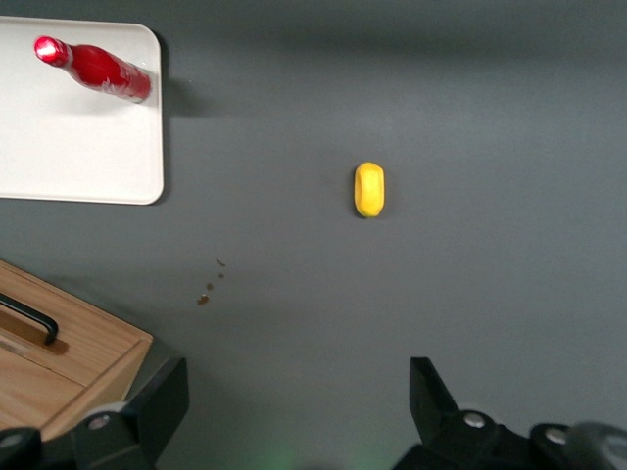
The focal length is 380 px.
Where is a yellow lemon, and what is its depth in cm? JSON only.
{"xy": [369, 189], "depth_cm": 55.6}
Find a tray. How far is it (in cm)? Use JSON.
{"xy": [77, 147], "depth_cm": 58.9}
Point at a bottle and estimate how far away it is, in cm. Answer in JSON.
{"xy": [94, 68], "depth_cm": 44.4}
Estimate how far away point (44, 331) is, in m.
0.524
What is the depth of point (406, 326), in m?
0.646
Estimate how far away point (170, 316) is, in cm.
64.4
